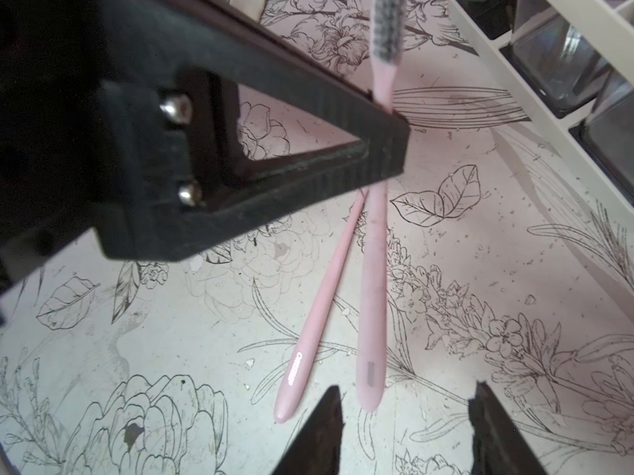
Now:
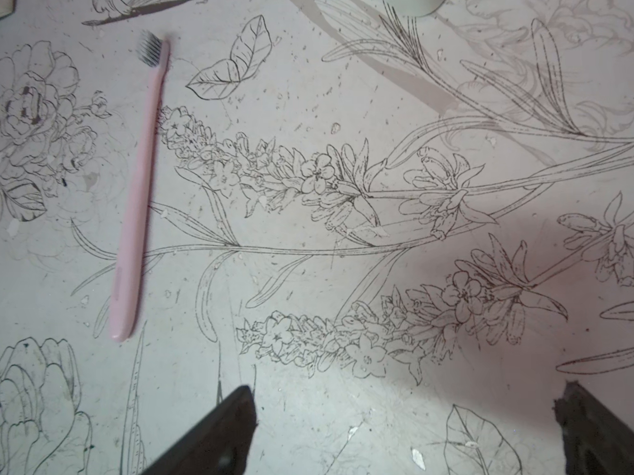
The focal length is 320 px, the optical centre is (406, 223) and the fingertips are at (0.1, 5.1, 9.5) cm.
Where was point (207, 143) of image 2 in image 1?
[400, 262]
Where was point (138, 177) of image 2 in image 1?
[333, 269]
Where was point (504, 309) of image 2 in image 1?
out of view
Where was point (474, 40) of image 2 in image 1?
out of view
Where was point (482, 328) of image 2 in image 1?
out of view
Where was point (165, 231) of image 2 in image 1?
[343, 328]
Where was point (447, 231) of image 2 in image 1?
[628, 448]
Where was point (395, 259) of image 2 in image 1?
[570, 455]
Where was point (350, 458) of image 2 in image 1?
out of view
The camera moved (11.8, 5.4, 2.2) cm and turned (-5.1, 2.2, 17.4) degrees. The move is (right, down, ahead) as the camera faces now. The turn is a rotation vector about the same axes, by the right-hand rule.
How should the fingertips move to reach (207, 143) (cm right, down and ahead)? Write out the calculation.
Match in image 1: (400, 262)
Lens distortion: small
Without the rotation = (400, 262) rotated by (5.1, -2.2, -17.4) degrees = (396, 236)
Shift in x = 396 - 207 = 189 px
Pixels from centre = 396 - 406 = -10 px
Depth = (focal length * move right - pixels from centre * move ahead) / shift = (320 * 11.8 - (-10) * 2.2) / 189 = (3776 - (-22)) / 189 = 3798 / 189 = 20.1 cm
Right of the camera ~ -12.5 cm
Down from the camera ~ -4.7 cm
Offset = (right, down, depth) - fingertips = (-12.5, -4.7, 20.1) - (0.1, 5.1, 9.5) = (-12.6, -9.8, 10.6) cm
Would closing now pinch that exact spot? no
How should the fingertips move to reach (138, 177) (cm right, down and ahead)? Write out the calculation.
Match in image 1: (333, 269)
Lens distortion: small
Without the rotation = (333, 269) rotated by (5.1, -2.2, -17.4) degrees = (334, 262)
Shift in x = 334 - 138 = 196 px
Pixels from centre = 334 - 406 = -72 px
Depth = (focal length * move right - pixels from centre * move ahead) / shift = (320 * 11.8 - (-72) * 2.2) / 196 = (3776 - (-158.4)) / 196 = 3934.4 / 196 = 20.1 cm
Right of the camera ~ -16.9 cm
Down from the camera ~ -2.7 cm
Offset = (right, down, depth) - fingertips = (-16.9, -2.7, 20.1) - (0.1, 5.1, 9.5) = (-17.0, -7.8, 10.6) cm
Would closing now pinch that exact spot? no
